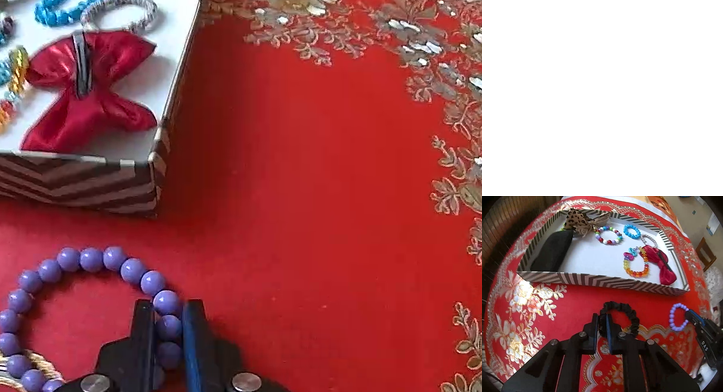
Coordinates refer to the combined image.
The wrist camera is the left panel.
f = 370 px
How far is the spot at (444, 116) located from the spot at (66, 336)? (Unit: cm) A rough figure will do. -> 25 centimetres.
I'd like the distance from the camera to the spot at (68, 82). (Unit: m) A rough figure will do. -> 0.18 metres.
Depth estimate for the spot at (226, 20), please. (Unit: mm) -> 247 millimetres.
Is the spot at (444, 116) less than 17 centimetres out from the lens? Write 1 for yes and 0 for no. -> 0
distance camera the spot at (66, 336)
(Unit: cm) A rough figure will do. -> 12 centimetres.
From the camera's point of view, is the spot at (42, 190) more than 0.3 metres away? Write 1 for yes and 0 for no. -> 0
